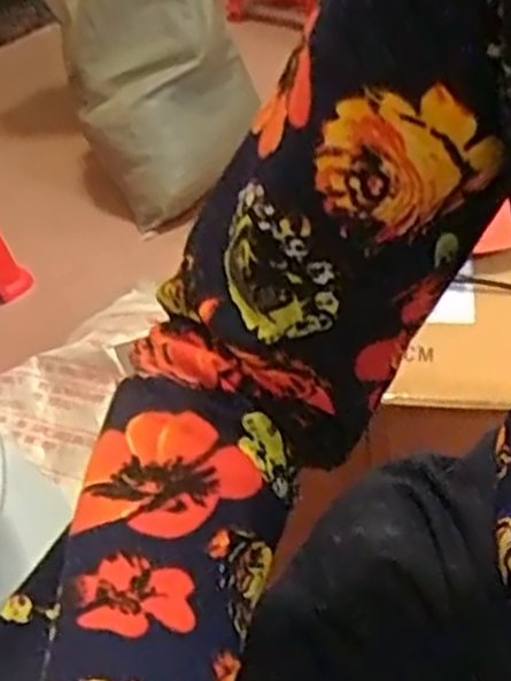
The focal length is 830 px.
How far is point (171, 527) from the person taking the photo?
26.4cm

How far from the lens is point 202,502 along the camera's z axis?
27.4 centimetres

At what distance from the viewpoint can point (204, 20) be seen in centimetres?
160.6

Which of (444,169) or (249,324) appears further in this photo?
(249,324)

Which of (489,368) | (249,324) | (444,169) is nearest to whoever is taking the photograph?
(444,169)

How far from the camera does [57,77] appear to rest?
276.5cm

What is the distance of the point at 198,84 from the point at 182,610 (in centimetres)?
163.3

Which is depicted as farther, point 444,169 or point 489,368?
point 489,368

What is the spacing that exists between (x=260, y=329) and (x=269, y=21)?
264.6 centimetres

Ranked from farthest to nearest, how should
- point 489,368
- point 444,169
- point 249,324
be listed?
point 489,368 > point 249,324 > point 444,169

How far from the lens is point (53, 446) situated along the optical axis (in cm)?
109.5

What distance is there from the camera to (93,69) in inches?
65.46

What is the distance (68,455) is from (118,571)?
2.828 feet

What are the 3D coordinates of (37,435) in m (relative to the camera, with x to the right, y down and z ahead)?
(-0.286, 0.128, 1.105)

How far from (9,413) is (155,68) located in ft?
2.868

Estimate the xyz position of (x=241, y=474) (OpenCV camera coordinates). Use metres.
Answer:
(-0.005, 0.048, 0.289)

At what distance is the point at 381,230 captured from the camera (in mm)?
277

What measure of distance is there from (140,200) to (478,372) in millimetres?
1188

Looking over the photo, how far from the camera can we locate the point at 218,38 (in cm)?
177.8

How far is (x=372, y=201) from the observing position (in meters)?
0.268

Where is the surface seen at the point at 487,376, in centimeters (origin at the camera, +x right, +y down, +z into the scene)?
(19.8, 3.1, 69.2)

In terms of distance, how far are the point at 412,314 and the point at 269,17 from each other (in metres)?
2.616
